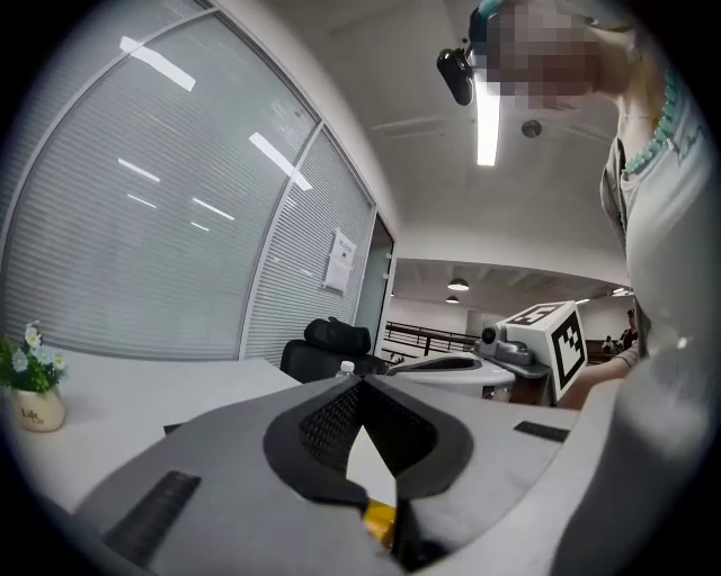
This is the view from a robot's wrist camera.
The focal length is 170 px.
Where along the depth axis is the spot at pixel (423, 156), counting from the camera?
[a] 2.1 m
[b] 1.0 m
[a]

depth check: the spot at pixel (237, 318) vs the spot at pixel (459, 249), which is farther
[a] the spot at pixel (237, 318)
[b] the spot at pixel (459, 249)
[b]

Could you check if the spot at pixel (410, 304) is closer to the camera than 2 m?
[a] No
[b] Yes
[a]

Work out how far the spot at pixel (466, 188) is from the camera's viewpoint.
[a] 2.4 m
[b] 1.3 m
[a]

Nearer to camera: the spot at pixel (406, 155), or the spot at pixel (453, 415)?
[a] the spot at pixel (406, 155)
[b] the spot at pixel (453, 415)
[b]

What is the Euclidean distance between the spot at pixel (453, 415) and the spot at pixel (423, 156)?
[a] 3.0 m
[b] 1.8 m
[a]

